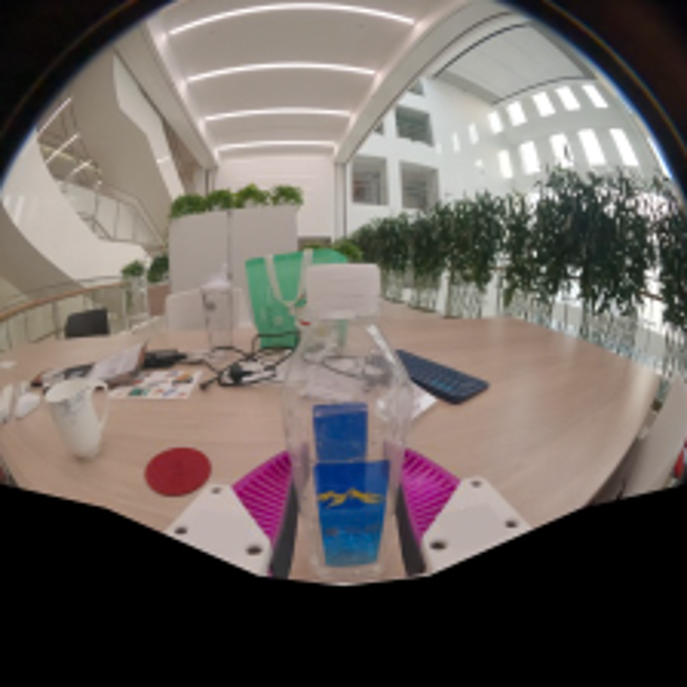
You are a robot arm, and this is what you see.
range to pixel x=253, y=207: 272 centimeters
camera proximity the small red disc at pixel x=179, y=473 vs the pale wooden table at pixel x=522, y=415: the small red disc
farther target (pixel x=188, y=424, pixel x=136, y=271): pixel x=136, y=271
shallower of pixel x=185, y=240 and pixel x=228, y=467: pixel x=228, y=467
estimated depth of pixel x=516, y=234: 206 centimeters
pixel x=194, y=427 camera range: 33 centimeters
